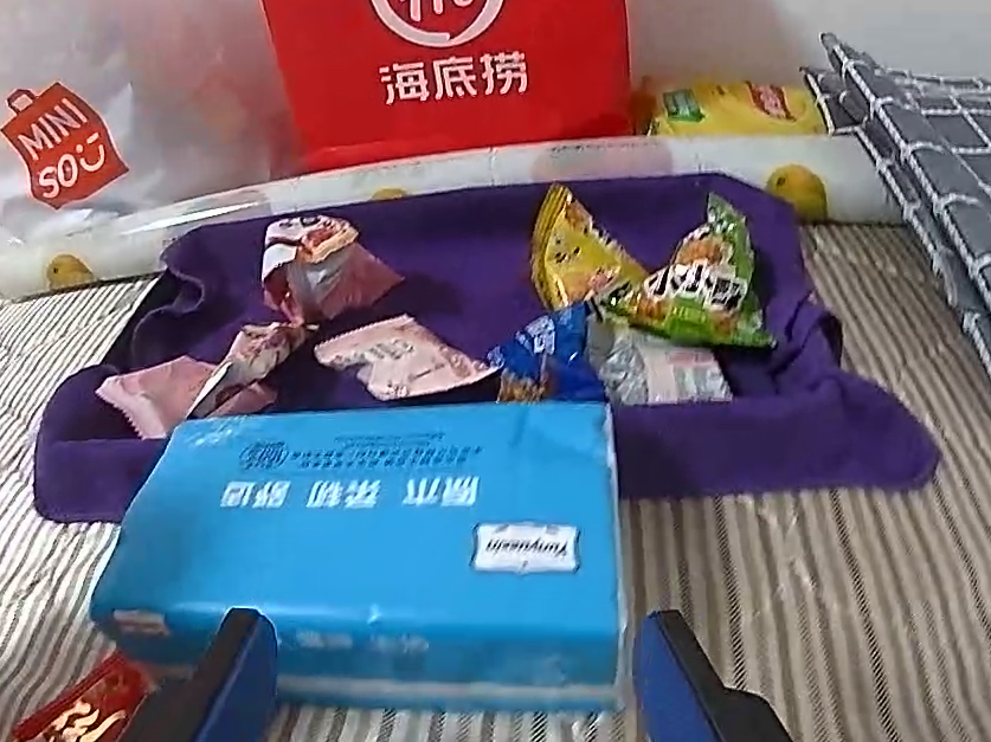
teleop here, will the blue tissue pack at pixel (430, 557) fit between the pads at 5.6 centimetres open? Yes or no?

no

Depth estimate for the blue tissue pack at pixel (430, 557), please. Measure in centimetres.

19.0

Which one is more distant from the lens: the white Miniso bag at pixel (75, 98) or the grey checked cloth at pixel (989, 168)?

white Miniso bag

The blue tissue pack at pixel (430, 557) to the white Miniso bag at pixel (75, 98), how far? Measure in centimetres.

42.2

